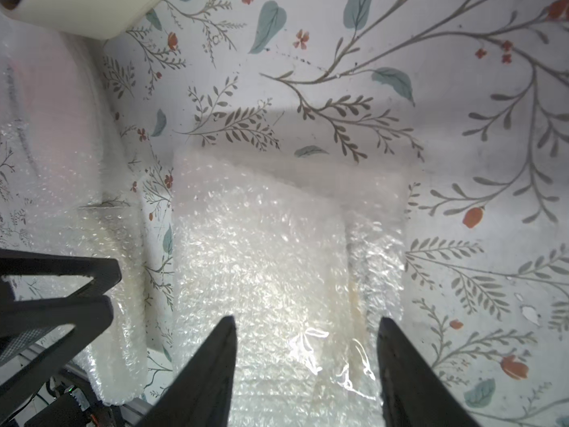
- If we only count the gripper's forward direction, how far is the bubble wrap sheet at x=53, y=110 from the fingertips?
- 7.7 inches
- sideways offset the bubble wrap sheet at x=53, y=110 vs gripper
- 9.7 inches to the left
